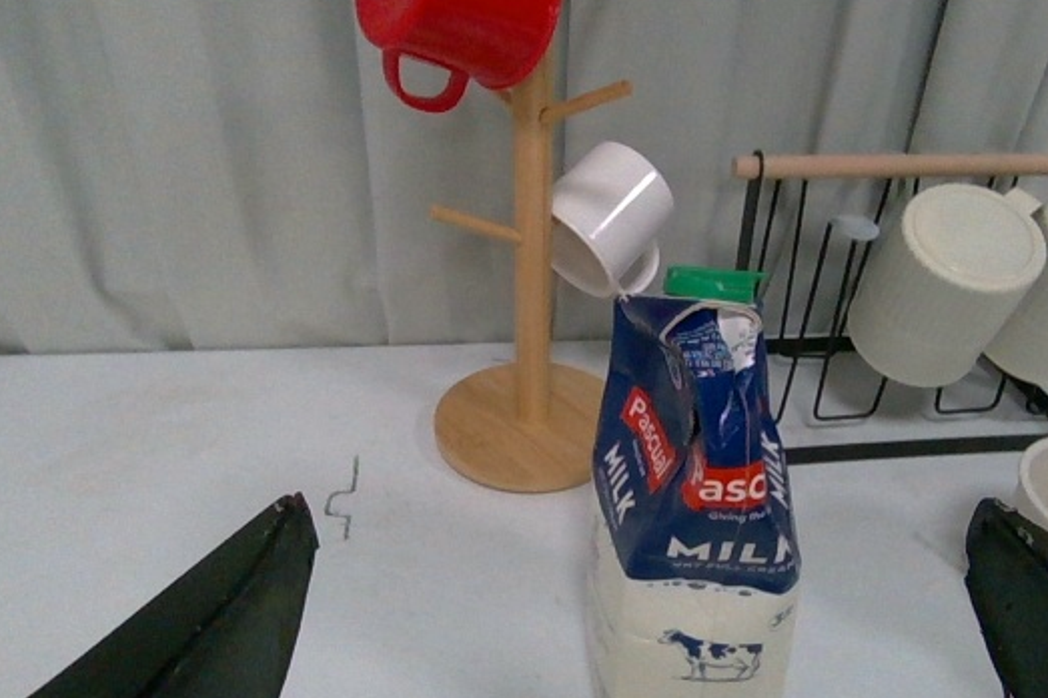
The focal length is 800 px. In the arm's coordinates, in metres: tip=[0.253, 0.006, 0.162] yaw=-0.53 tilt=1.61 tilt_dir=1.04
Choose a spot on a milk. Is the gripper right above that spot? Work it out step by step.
Milk: pixel (696, 592)
Where the gripper would land: below the image
Error right in the image: about 0.047 m
Error up in the image: about 0.126 m
Image right, in the arm's axes = (cos(yaw), sin(yaw)) = (cos(-0.53), sin(-0.53)) = (0.863, -0.506)
Image up, in the arm's axes = (-sin(yaw), cos(yaw)) = (0.506, 0.863)
Move = error right * image right + error up * image up = 0.047 * (0.863, -0.506) + 0.126 * (0.506, 0.863) = (0.104, 0.085) m
Goal = tip + move = (0.253, 0.006) + (0.104, 0.085) = (0.357, 0.091) m
Length of the move = sqrt(0.104^2 + 0.085^2) = 0.134 m
Lined up (within 0.02 m)? 0.134 >= 0.02, so no
